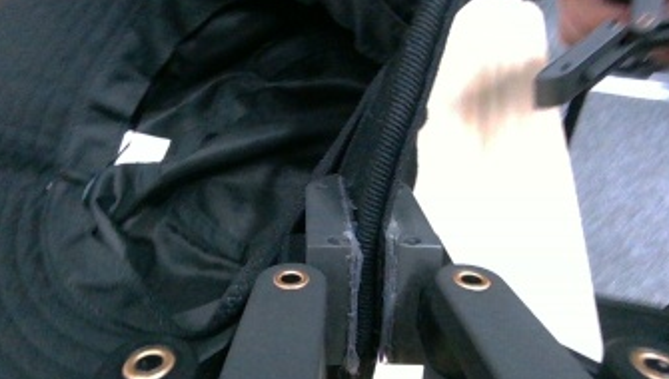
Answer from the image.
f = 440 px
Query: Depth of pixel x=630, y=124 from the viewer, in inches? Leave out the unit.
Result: 47.9
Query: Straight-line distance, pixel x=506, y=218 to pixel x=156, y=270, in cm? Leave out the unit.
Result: 19.4
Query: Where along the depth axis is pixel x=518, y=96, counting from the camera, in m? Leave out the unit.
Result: 0.303
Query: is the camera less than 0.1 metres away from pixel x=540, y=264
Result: no
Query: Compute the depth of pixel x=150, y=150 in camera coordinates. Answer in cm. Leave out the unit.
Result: 26.0
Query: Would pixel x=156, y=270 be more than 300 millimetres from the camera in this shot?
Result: no
